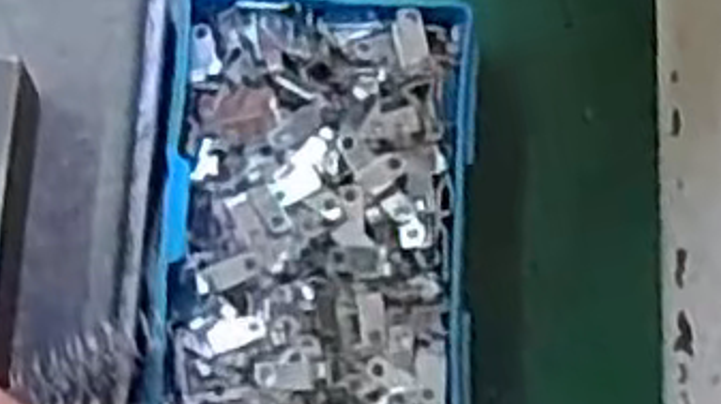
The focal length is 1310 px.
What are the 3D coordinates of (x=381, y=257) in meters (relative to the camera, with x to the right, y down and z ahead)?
(0.005, 0.013, 0.307)

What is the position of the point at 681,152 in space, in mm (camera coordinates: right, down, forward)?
(79, -12, 333)

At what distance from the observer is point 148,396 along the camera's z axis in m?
0.279

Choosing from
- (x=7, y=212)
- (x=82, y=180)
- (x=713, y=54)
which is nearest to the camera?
(x=7, y=212)

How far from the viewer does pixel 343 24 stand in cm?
31.2

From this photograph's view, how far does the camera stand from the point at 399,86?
31.0cm

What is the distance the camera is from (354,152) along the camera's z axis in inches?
12.19

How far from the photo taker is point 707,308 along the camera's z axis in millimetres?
324

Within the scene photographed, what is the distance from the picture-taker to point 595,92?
0.356 metres

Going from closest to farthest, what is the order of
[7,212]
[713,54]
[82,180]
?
[7,212] < [82,180] < [713,54]

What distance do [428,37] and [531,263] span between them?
76 millimetres

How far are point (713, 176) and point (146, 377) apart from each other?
149 mm

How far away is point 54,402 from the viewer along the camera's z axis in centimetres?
26.7

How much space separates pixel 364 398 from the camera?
0.974 feet

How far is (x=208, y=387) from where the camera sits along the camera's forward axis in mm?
289

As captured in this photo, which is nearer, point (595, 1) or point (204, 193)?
point (204, 193)

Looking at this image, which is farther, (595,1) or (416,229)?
(595,1)

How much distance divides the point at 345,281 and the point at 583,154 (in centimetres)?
8.7

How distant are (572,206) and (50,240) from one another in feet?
0.472

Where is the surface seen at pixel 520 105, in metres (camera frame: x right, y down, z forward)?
(0.043, -0.026, 0.357)

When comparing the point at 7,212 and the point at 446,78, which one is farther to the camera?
the point at 446,78

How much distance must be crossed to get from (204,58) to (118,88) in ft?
0.080
